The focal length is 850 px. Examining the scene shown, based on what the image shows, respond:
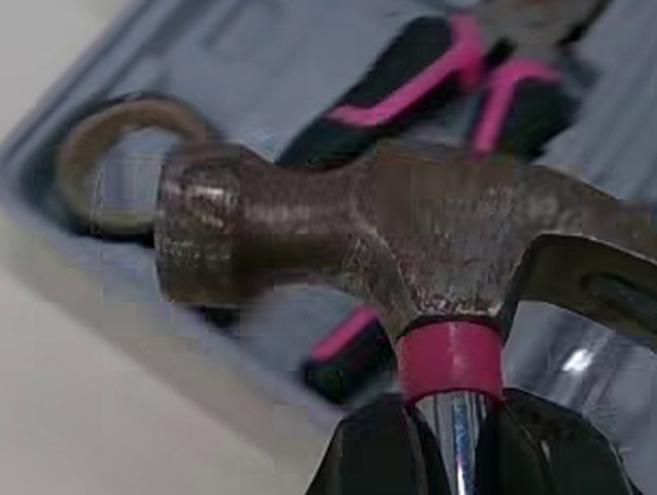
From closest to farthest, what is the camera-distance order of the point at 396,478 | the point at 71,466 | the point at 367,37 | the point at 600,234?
the point at 396,478 → the point at 600,234 → the point at 71,466 → the point at 367,37

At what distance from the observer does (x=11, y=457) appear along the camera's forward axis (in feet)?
0.642

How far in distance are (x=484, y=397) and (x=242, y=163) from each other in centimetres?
4.2

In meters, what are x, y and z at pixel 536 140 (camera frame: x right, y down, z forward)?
(0.050, -0.025, 0.203)

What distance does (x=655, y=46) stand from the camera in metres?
0.209

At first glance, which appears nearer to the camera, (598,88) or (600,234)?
(600,234)

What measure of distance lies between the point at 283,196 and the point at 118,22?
0.458 feet

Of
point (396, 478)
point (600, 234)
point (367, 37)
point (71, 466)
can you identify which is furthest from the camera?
point (367, 37)

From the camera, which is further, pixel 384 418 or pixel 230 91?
pixel 230 91

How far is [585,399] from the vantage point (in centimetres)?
18.0

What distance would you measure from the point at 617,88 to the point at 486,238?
125 millimetres

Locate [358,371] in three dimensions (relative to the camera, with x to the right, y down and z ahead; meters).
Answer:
(0.007, 0.027, 0.182)

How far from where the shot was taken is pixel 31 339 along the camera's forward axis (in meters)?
0.208

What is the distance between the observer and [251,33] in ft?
0.748

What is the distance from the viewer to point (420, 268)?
0.099 meters

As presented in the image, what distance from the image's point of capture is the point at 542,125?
0.669ft

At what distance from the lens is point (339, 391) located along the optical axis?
181mm

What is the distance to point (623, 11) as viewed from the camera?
0.710ft

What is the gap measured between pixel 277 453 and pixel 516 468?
0.118 metres

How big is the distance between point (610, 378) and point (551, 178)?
95 mm

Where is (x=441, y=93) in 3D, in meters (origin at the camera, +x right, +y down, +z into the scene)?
(0.028, -0.038, 0.212)

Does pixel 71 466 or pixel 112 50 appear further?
pixel 112 50

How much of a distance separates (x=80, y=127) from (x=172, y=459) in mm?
86
